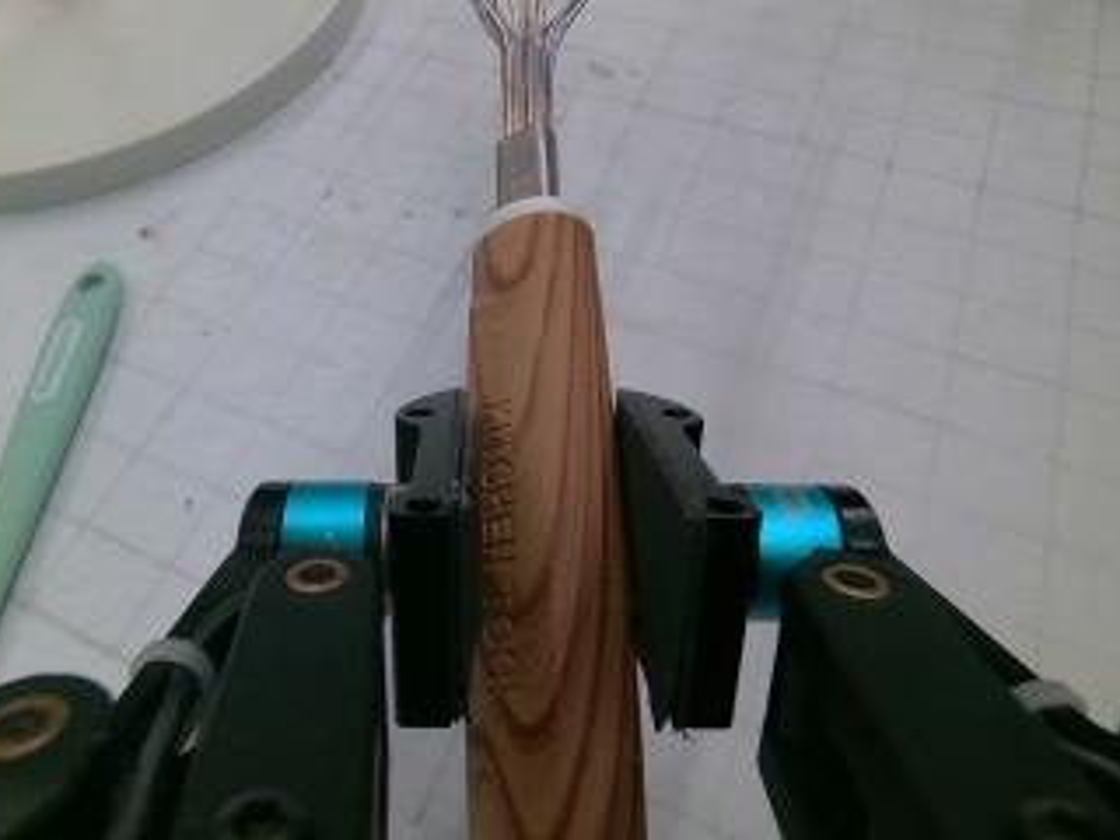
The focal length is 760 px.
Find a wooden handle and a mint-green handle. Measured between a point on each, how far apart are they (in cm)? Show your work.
Wooden handle: at (554, 701), depth: about 7.4 cm
Mint-green handle: at (75, 348), depth: about 18.7 cm
Offset across the image: about 11.5 cm
Depth offset = 18.7 - 7.4 = 11.3 cm
Total distance = sqrt(offset across the image^2 + depth offset^2) = sqrt(11.5^2 + 11.3^2) = 16.1 cm
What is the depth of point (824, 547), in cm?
7.2
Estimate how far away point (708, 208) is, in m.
0.206
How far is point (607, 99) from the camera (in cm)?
23.0
